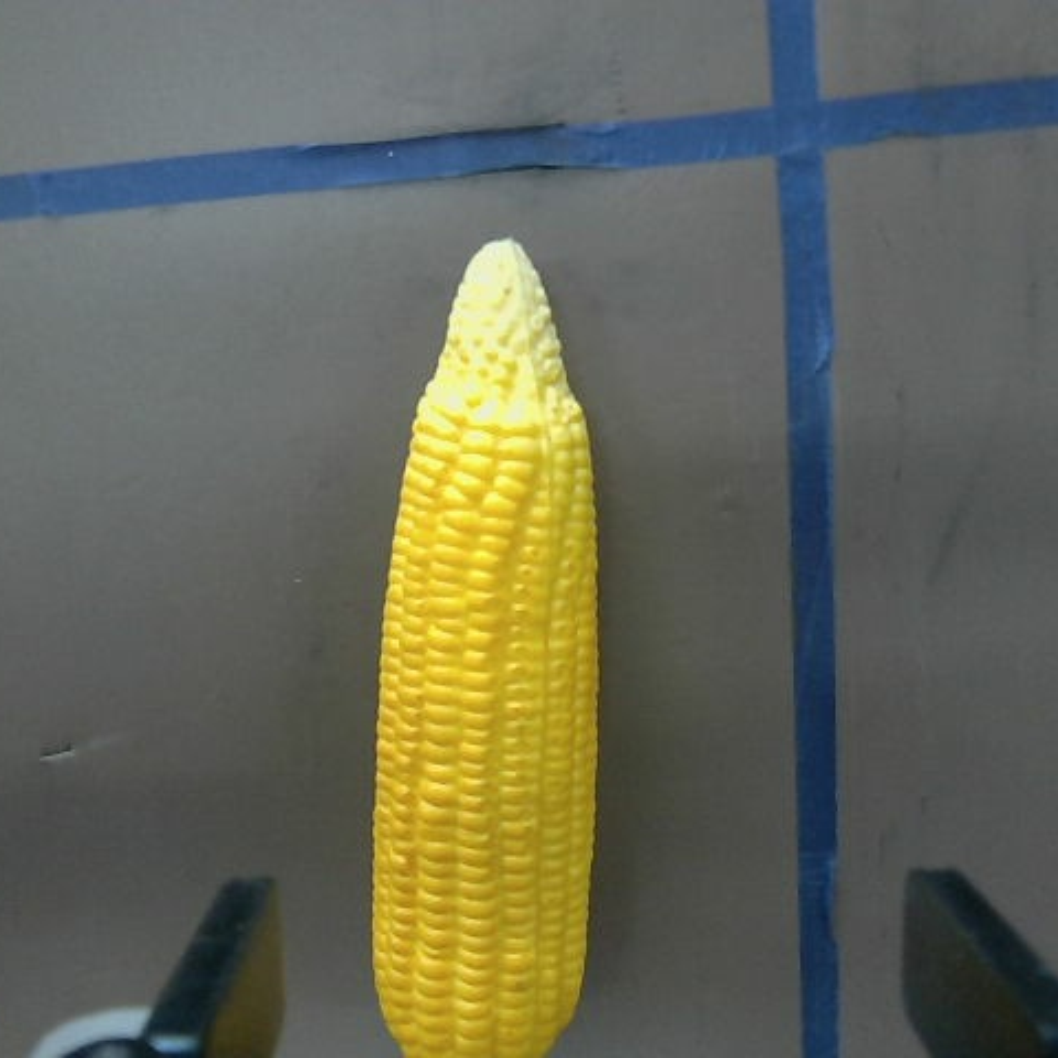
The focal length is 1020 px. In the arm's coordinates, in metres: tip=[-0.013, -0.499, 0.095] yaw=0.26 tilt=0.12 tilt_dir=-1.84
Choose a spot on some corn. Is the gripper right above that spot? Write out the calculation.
Corn: pixel (486, 728)
Spot straight below the gripper: (578, 747)
Offset right in the image ≈ -0.019 m
Offset up in the image ≈ 0.007 m
Image right, in the arm's axes = (cos(yaw), sin(yaw)) = (cos(0.26), sin(0.26)) = (0.966, 0.257)
Image up, in the arm's axes = (-sin(yaw), cos(yaw)) = (-0.257, 0.966)
Move = offset right × image right + offset up × image up = -0.019 × (0.966, 0.257) + 0.007 × (-0.257, 0.966) = (-0.020, 0.002) m
Goal = tip + move = (-0.013, -0.499) + (-0.020, 0.002) = (-0.033, -0.497) m
Length of the move = √((-0.020)² + 0.002²) = 0.02010 m
Lined up (within 0.02 m)? 0.02010 ≥ 0.02, so no
